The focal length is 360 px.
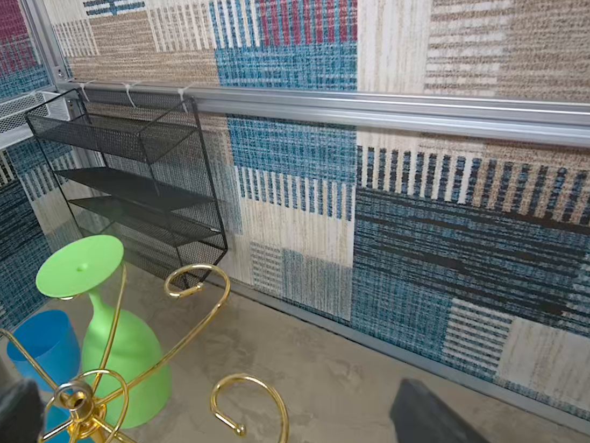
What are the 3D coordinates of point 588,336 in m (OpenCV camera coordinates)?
(0.345, 0.127, 0.536)

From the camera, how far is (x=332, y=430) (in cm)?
54.2

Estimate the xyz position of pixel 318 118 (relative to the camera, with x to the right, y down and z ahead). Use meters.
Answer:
(0.026, -0.124, 0.472)

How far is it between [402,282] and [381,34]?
343mm

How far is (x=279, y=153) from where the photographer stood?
1.910ft

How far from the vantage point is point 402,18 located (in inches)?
16.34

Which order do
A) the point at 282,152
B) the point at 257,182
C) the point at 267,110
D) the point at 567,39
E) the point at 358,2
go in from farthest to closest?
the point at 257,182, the point at 282,152, the point at 267,110, the point at 358,2, the point at 567,39

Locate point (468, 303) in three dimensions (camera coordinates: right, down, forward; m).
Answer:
(0.234, 0.105, 0.583)

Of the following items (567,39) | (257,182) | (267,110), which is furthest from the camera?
(257,182)

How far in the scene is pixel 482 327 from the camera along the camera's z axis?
593 millimetres

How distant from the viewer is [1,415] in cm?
7.1

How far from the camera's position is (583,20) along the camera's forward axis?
0.37m

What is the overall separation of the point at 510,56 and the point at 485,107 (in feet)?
0.18

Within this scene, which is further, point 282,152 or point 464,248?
point 282,152

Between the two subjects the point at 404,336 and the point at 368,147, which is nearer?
the point at 368,147

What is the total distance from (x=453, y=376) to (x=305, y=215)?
12.18 inches

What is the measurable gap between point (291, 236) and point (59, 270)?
0.43m

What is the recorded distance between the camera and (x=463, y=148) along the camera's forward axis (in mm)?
473

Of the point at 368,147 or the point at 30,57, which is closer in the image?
the point at 368,147

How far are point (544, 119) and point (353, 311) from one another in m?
0.40

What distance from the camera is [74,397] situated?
20.5 centimetres

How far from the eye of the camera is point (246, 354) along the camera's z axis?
0.63m

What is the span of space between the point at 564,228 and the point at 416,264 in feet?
0.56
